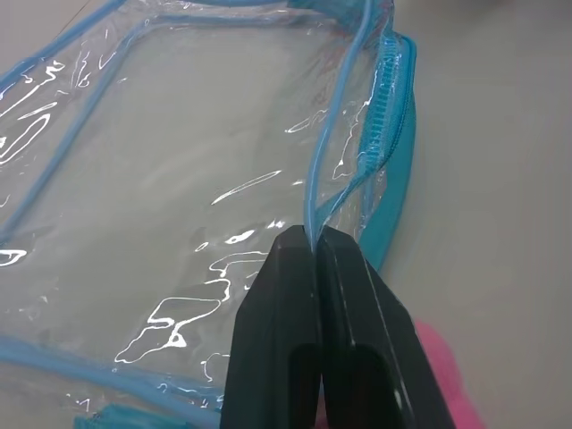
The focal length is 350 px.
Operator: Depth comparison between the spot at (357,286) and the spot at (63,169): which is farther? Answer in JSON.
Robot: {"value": "spot at (63,169)"}
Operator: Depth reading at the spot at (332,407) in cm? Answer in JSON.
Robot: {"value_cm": 6.1}
